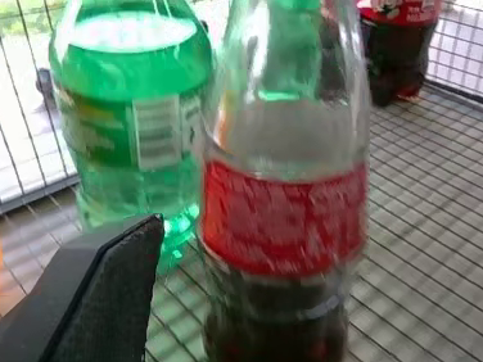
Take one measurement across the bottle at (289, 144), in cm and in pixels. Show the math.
Physical span ≈ 4.5 cm
Endpoints: (204, 142), (366, 147)
Apparent span = √((366 - 204)² + (147 - 142)²) = 162 px
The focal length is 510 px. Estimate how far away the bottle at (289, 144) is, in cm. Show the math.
Distance = focal length · physical span / apparent span = 510 · 4.5 / 162 = 14.2 cm
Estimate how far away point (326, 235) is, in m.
0.142
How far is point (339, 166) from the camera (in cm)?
13.7
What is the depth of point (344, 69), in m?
0.132
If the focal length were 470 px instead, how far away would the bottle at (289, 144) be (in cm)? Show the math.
Distance = focal length · physical span / apparent span = 470 · 4.5 / 162 = 13.1 cm
